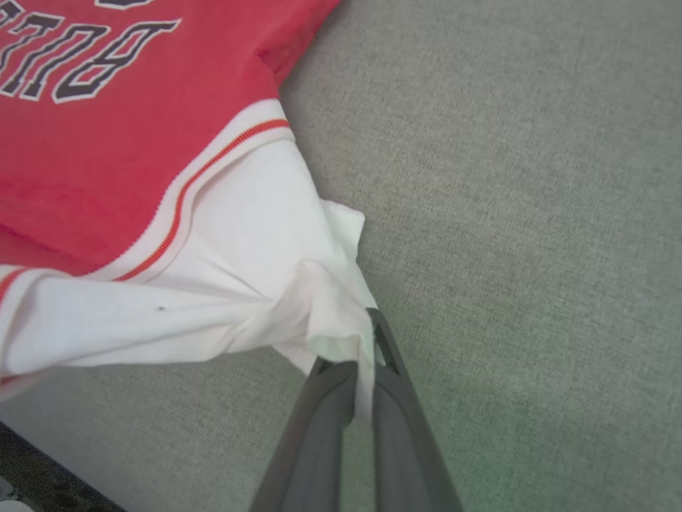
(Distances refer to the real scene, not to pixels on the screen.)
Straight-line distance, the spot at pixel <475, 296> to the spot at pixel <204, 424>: 11.6 cm.
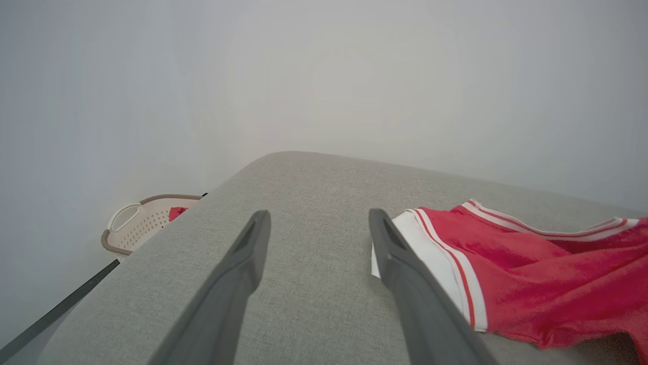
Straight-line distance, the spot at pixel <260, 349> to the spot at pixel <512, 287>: 21.6 cm.
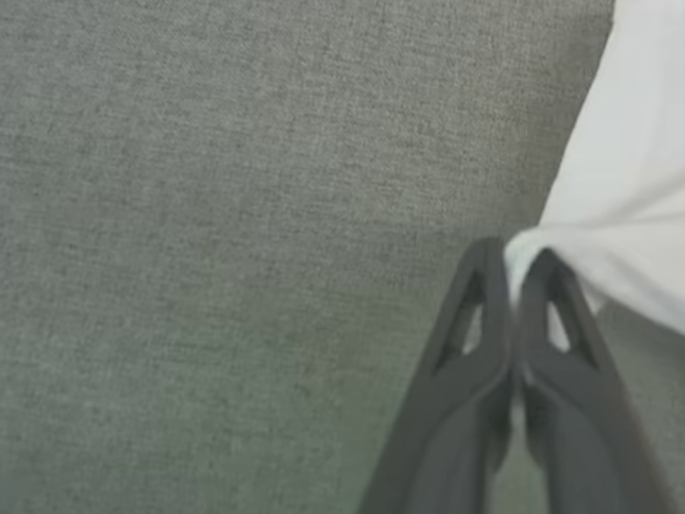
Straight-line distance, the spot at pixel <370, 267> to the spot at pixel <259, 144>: 4.2 cm.
